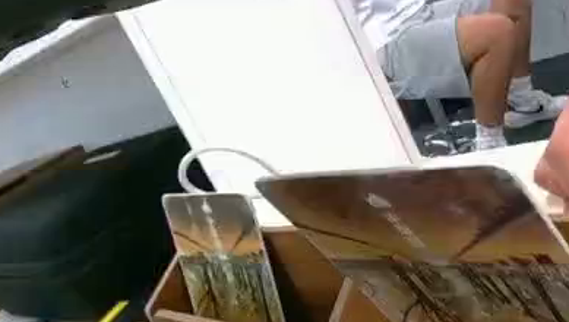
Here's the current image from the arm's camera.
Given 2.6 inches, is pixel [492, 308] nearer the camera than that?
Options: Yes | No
No
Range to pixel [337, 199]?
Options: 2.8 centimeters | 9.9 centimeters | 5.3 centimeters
9.9 centimeters
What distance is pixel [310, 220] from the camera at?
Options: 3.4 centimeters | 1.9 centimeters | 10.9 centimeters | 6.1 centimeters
10.9 centimeters
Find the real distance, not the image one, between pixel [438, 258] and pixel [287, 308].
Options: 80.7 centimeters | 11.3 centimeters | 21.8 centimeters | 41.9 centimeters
11.3 centimeters
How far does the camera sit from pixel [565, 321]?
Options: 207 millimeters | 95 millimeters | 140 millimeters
95 millimeters
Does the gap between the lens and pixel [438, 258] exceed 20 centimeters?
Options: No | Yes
No
